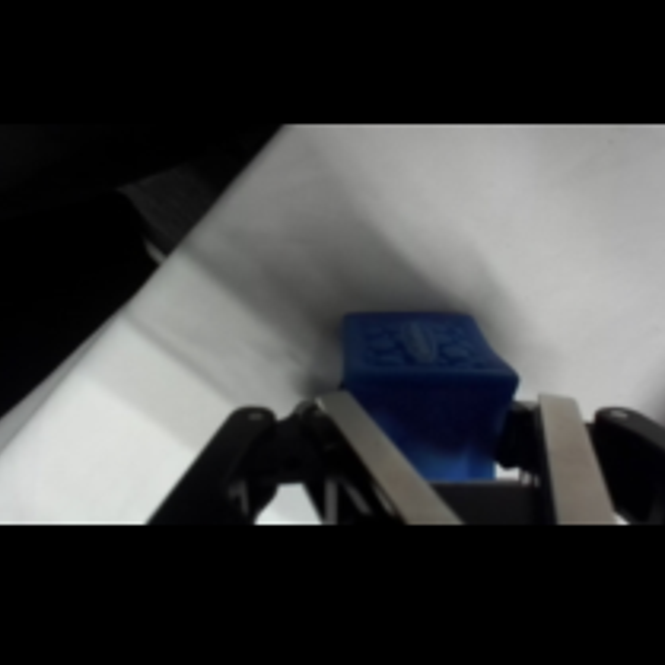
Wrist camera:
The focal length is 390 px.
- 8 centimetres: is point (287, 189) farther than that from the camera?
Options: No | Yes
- Yes
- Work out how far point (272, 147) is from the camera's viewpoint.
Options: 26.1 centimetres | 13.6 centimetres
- 13.6 centimetres
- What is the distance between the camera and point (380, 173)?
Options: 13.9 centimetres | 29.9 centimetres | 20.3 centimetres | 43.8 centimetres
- 13.9 centimetres
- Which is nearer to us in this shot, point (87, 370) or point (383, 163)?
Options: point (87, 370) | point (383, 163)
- point (383, 163)
